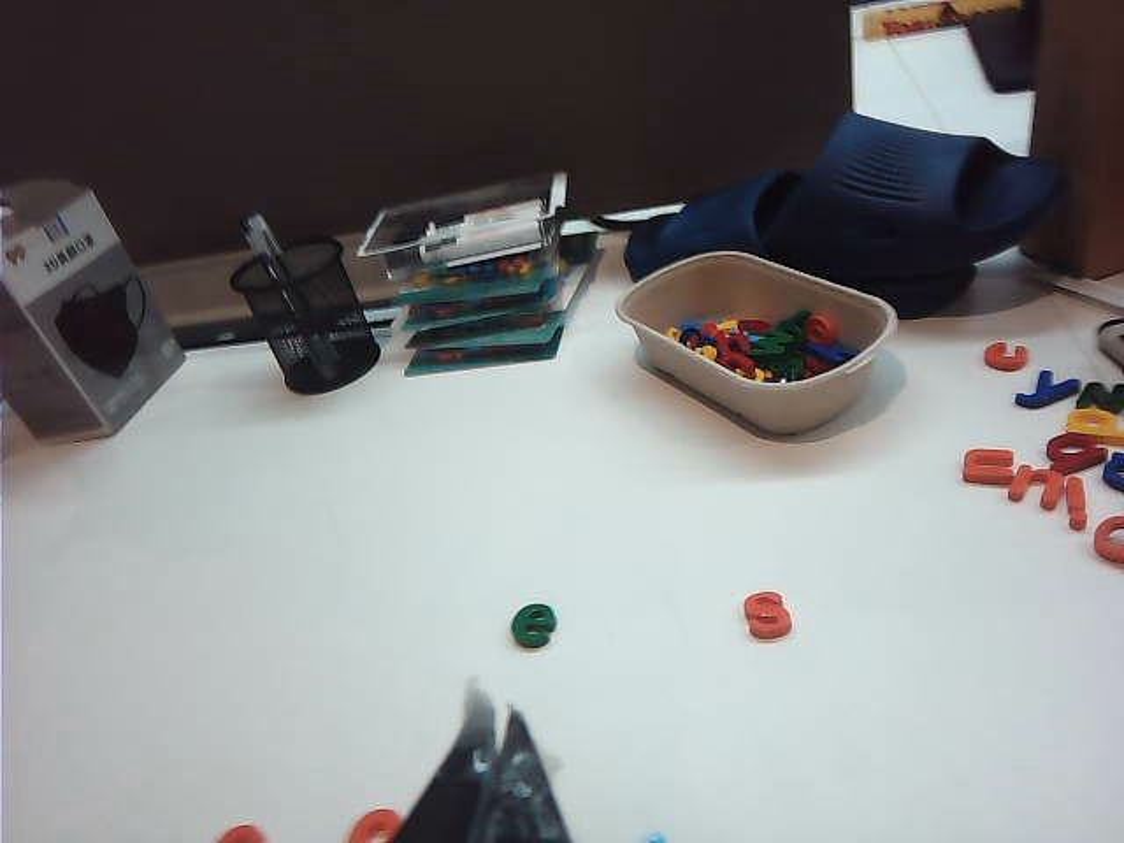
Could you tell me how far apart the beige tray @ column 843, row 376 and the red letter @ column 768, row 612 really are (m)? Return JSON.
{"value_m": 0.147}
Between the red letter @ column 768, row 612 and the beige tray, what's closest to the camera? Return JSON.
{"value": "red letter"}
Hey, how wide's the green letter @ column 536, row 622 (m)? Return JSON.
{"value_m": 0.023}
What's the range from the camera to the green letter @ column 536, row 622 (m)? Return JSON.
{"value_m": 0.402}
